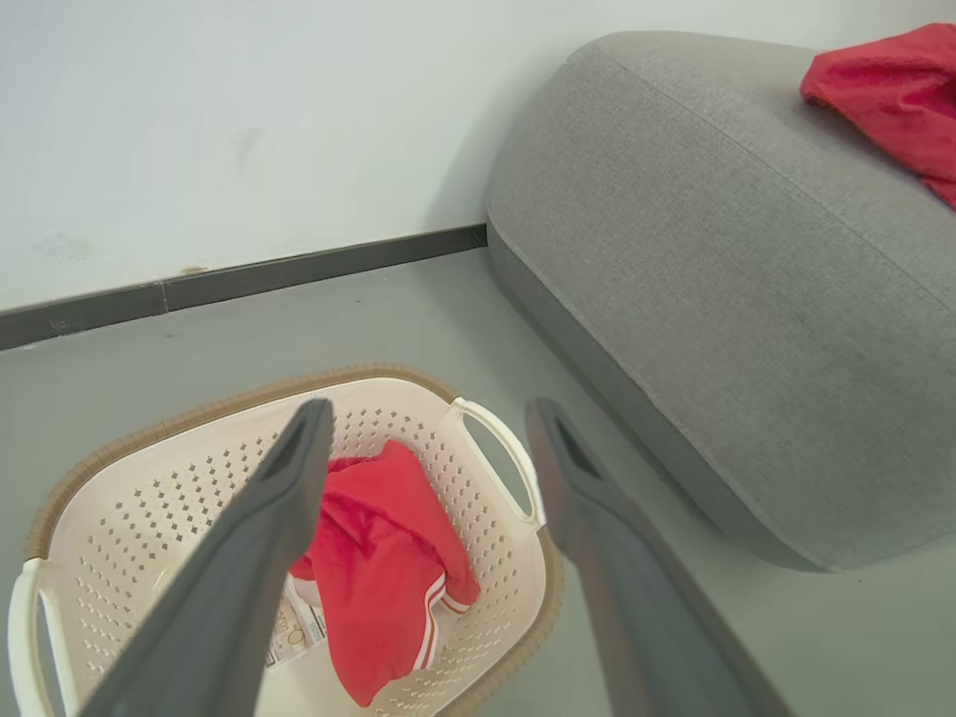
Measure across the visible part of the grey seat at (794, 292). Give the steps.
Physical span ≈ 33.8 cm
Endpoints: (667, 470), (890, 161)
Span in the image = sqrt((890 - 667)^2 + (470 - 161)^2) = 381 px
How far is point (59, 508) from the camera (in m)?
0.269
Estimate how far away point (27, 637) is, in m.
0.215
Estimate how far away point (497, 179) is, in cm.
59.2
